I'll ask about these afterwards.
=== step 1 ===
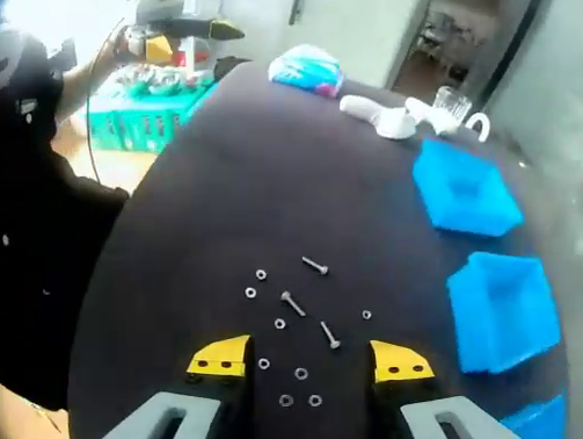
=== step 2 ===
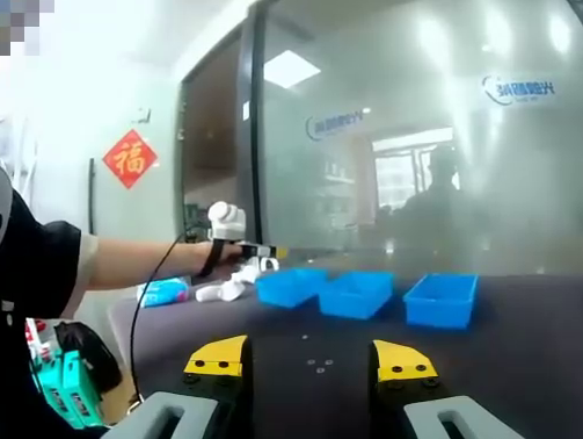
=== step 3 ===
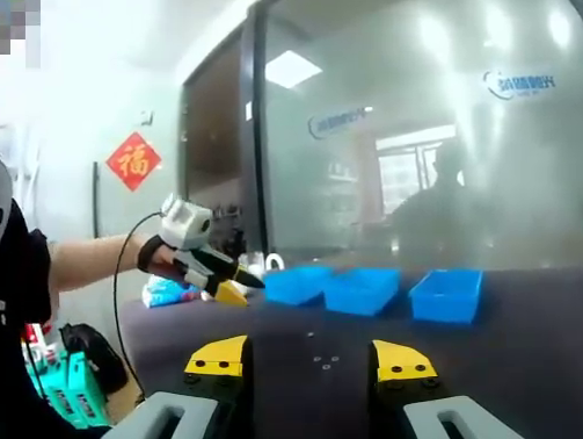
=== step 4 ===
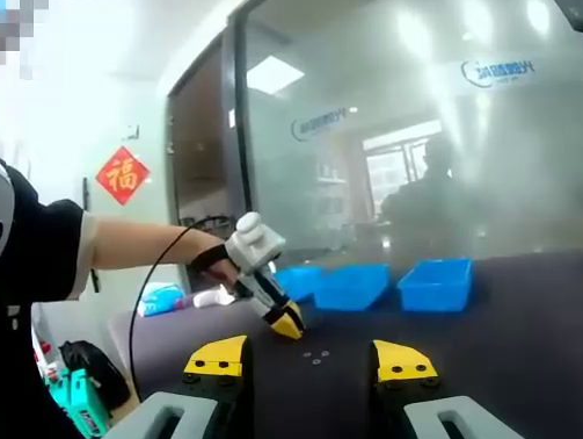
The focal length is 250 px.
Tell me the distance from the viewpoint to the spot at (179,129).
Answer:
About 169.3 cm.
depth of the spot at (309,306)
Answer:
About 48.8 cm.
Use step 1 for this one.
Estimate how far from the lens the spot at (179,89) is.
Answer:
About 118.7 cm.
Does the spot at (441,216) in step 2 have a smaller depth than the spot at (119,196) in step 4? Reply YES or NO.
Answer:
YES.
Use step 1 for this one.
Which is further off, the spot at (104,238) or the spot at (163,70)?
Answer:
The spot at (163,70).
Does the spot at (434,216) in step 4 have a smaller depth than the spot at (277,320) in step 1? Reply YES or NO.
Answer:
NO.
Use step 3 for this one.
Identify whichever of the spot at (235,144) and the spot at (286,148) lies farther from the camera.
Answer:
The spot at (235,144).
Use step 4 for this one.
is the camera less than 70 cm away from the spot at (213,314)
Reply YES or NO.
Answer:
YES.
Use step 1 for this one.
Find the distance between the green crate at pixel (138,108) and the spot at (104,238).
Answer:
About 116.4 cm.
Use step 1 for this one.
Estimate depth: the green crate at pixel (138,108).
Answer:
About 107.3 cm.
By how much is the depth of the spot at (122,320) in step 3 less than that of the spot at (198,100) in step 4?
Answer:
103.9 cm.
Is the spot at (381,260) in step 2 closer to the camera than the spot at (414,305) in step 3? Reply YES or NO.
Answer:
NO.
